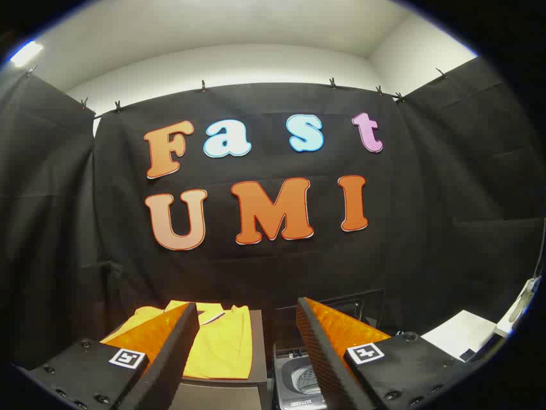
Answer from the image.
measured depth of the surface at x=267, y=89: 1031 millimeters
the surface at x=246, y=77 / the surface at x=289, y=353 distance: 1583 millimeters
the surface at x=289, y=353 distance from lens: 501 millimeters
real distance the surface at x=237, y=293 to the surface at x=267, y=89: 1279 millimeters
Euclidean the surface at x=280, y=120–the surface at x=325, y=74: 663 millimeters
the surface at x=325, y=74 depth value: 1146 millimeters
